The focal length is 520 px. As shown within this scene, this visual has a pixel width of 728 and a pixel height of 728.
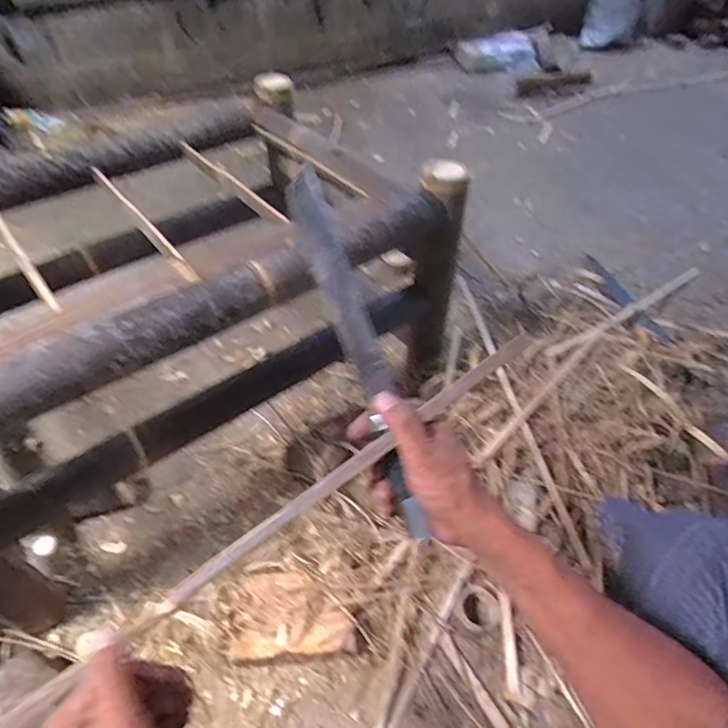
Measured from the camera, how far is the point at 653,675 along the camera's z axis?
0.35 metres

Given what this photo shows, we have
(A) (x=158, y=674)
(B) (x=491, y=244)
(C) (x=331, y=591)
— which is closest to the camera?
(A) (x=158, y=674)

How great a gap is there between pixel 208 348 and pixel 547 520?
73.9 cm

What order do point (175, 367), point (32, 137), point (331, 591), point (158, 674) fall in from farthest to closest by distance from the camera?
point (32, 137), point (175, 367), point (331, 591), point (158, 674)

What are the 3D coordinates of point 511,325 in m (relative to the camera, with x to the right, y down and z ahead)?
(0.313, -0.082, 1.090)

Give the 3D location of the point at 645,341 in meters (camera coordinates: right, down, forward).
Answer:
(0.573, -0.046, 1.050)

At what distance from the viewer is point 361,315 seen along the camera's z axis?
0.44 metres

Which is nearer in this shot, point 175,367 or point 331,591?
point 331,591

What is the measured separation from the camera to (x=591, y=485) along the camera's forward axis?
0.80 meters

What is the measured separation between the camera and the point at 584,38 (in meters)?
1.70

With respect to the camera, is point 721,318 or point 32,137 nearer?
point 721,318

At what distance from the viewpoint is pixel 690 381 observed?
954mm

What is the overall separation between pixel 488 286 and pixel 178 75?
1.44m

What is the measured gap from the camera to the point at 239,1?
174.3cm

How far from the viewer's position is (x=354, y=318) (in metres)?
0.44

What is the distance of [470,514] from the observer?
0.39 metres

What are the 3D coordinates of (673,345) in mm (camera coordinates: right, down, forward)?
(633, -38, 1054)

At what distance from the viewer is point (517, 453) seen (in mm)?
853

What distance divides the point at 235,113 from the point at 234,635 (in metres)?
0.88

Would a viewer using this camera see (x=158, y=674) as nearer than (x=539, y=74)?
Yes

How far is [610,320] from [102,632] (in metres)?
1.07

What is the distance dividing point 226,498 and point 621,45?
1.91 m

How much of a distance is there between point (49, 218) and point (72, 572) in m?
0.99
